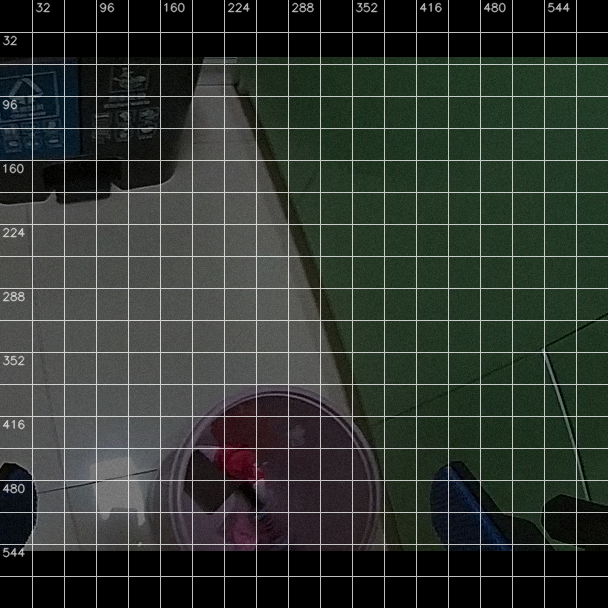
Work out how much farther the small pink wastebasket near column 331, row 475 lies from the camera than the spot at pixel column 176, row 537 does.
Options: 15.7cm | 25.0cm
15.7cm
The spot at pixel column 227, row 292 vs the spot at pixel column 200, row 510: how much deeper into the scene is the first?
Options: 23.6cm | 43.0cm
23.6cm
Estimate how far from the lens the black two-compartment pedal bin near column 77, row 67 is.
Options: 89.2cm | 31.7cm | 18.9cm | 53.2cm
53.2cm
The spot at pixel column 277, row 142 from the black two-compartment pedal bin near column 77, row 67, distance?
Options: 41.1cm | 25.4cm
41.1cm
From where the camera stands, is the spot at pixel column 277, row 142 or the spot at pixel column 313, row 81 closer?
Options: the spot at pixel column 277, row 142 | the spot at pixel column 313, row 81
the spot at pixel column 313, row 81
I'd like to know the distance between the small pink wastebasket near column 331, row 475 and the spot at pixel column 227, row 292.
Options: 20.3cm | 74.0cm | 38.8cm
38.8cm
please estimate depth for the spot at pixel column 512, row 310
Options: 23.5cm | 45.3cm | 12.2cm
45.3cm
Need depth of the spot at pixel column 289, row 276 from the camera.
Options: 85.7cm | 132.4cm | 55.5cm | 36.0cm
85.7cm
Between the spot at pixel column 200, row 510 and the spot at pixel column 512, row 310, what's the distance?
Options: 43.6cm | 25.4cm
43.6cm
